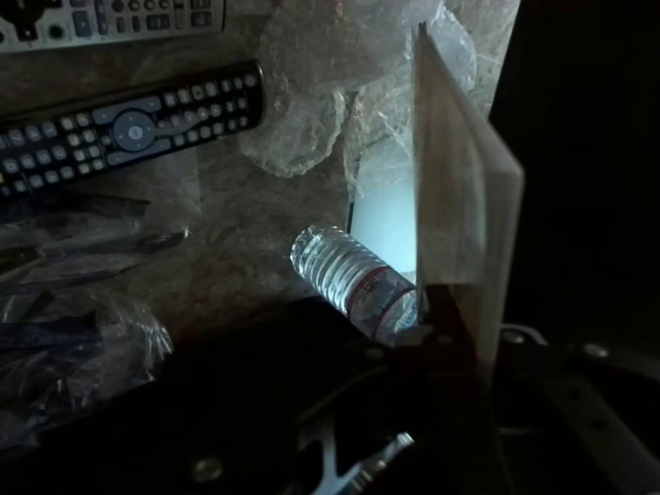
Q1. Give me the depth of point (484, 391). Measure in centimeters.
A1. Point (484, 391) sits about 9.7 centimeters away.

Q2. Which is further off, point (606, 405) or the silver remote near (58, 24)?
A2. The silver remote near (58, 24) is the more distant one.

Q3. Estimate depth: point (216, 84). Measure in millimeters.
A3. Looks like 344 millimeters.

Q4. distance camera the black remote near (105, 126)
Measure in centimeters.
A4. Roughly 31.7 centimeters.

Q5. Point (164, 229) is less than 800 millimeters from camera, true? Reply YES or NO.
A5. YES

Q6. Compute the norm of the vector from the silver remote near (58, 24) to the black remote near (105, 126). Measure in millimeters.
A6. About 60 millimeters.

